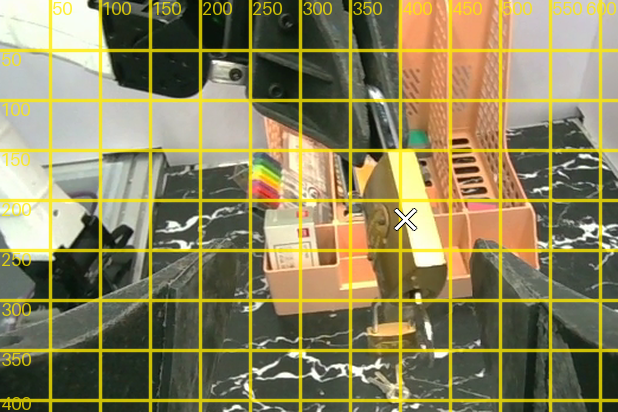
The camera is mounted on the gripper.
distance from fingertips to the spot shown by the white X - 0.7 in
